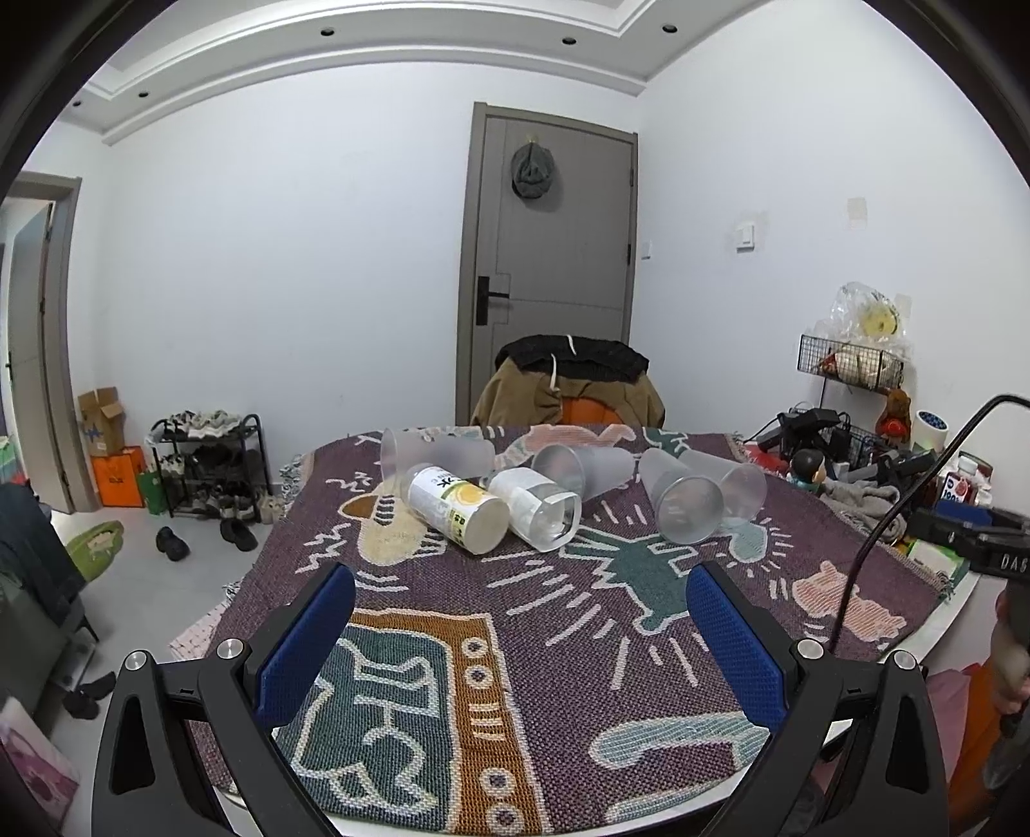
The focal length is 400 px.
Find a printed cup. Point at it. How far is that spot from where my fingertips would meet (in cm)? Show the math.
Where the fingertips would meet: at (517, 550), depth ~ 13.1 cm
Printed cup: at (459, 509), depth ~ 38.8 cm
Forward = object depth - fingertip depth = 38.8 - 13.1 = 25.7 cm
Right of the fingertips ~ -5.8 cm
Down from the fingertips ~ 2.7 cm
Total distance = sqrt(forward**2 + right**2 + down**2) = sqrt(25.7**2 + (-5.8)**2 + 2.7**2) = 26.5 cm
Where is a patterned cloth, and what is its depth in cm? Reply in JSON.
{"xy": [515, 644], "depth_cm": 28.5}
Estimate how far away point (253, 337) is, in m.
1.587
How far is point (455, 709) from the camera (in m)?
0.223
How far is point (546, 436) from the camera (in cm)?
69.3
